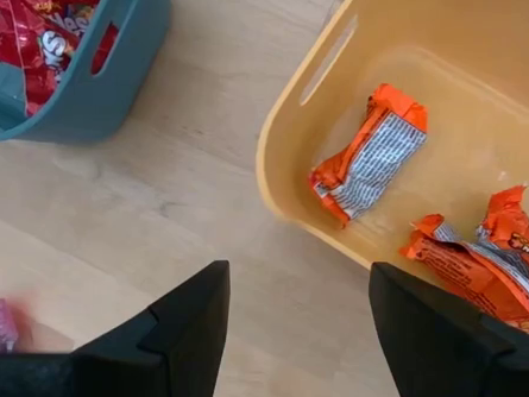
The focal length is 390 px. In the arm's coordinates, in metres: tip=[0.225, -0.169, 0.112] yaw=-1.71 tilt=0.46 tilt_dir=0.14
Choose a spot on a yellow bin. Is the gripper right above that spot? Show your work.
Yellow bin: pixel (518, 62)
Spot straight below the gripper: (312, 254)
Offset right in the picture ~ 0.106 m
Offset up in the picture ~ 0.100 m
Picture right, in the arm's axes = (cos(yaw), sin(yaw)) = (cos(-1.71), sin(-1.71)) = (-0.139, -0.990)
Picture up, in the arm's axes = (-sin(yaw), cos(yaw)) = (0.990, -0.139)
Move = offset right * picture right + offset up * picture up = 0.106 * (-0.139, -0.990) + 0.100 * (0.990, -0.139) = (0.084, -0.119) m
New position = tip + move = (0.225, -0.169) + (0.084, -0.119) = (0.309, -0.288) m
Distance to move = sqrt(0.084**2 + (-0.119)**2) = 0.146 m
Lined up (within 0.02 m)? 0.146 >= 0.02, so no
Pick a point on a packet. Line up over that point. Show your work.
Packet: pixel (352, 176)
Spot straight below the gripper: (312, 254)
Offset right in the picture ~ 0.022 m
Offset up in the picture ~ 0.043 m
Picture right, in the arm's axes = (cos(yaw), sin(yaw)) = (cos(-1.71), sin(-1.71)) = (-0.139, -0.990)
Picture up, in the arm's axes = (-sin(yaw), cos(yaw)) = (0.990, -0.139)
Move = offset right * picture right + offset up * picture up = 0.022 * (-0.139, -0.990) + 0.043 * (0.990, -0.139) = (0.040, -0.028) m
New position = tip + move = (0.225, -0.169) + (0.040, -0.028) = (0.265, -0.197) m
Distance to move = sqrt(0.040**2 + (-0.028)**2) = 0.049 m
Lined up already (within 0.02 m)? 0.049 >= 0.02, so no
